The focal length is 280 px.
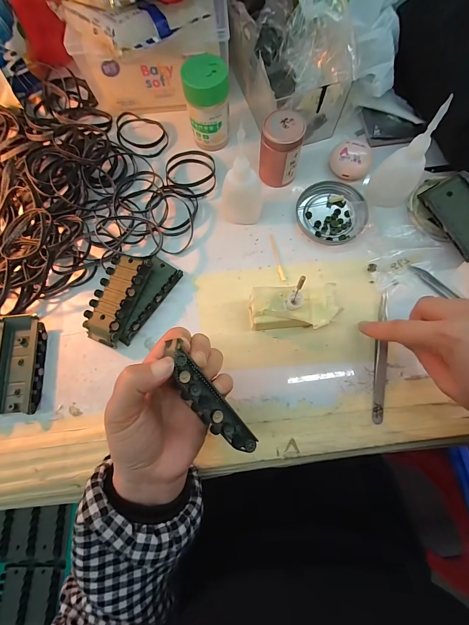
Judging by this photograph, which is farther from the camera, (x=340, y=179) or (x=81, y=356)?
(x=340, y=179)

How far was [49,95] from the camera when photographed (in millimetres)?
377

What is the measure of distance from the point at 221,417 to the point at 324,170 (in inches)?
12.28

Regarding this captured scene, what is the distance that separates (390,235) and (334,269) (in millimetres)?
73

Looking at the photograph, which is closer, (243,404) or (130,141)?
(243,404)

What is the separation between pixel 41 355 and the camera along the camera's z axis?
29.5 centimetres

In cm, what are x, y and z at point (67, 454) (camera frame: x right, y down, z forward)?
(-15.9, 13.5, 26.6)

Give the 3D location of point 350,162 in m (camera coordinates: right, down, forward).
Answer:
(0.133, -0.172, 0.322)

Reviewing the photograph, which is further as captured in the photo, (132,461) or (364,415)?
(364,415)

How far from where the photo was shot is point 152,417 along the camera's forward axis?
0.642ft

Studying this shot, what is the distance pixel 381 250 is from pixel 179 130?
297 mm

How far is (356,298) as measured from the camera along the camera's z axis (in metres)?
0.301

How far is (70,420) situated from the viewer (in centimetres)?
27.8

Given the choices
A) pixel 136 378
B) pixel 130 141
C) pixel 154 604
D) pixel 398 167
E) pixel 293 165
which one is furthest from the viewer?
pixel 130 141

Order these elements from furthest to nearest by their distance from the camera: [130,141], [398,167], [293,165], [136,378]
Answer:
[130,141]
[293,165]
[398,167]
[136,378]

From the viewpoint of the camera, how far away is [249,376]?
0.282 metres

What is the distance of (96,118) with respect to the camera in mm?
387

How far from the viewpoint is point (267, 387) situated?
27.9 cm

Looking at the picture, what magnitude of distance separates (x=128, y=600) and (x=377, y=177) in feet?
1.452

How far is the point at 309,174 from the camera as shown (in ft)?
1.134

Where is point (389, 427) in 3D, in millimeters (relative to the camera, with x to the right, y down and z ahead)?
(148, 110, 267)

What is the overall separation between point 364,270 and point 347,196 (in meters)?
0.097

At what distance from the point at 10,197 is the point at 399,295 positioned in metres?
0.442
